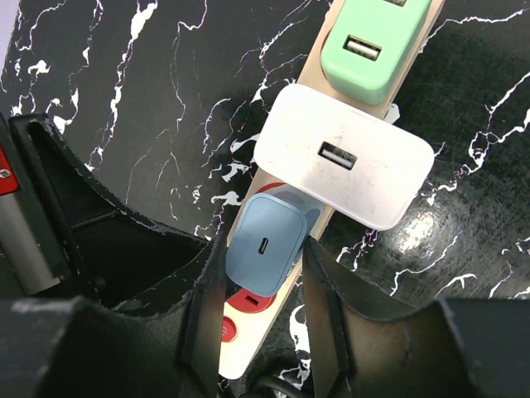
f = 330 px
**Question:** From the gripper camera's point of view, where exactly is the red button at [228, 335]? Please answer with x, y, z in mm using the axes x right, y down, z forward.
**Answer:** [-24, 80, 195]

